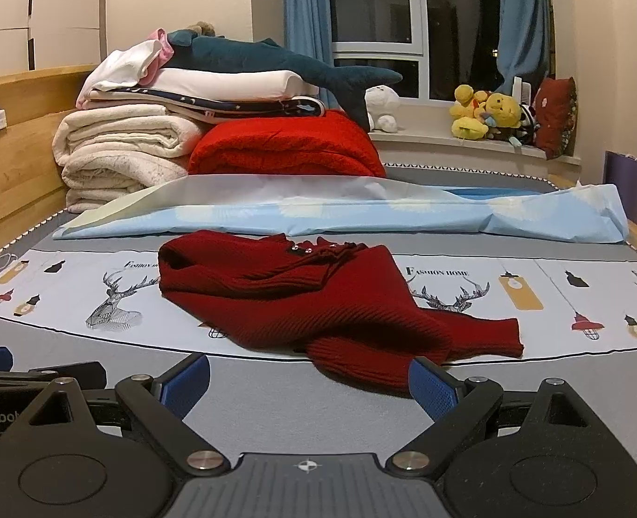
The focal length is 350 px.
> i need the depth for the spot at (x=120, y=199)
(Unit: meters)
approximately 0.940 m
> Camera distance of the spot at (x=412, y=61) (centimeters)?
approximately 195.6 cm
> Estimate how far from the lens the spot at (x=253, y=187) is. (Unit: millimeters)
approximately 962 mm
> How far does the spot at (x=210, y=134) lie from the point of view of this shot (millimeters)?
approximately 980 mm
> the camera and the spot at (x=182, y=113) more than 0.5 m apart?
yes
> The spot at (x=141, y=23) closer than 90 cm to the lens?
no
